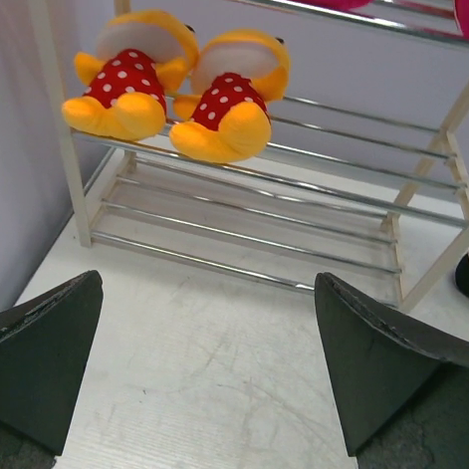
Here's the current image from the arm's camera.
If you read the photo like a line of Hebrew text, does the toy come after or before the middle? after
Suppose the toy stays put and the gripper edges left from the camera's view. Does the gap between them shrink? yes
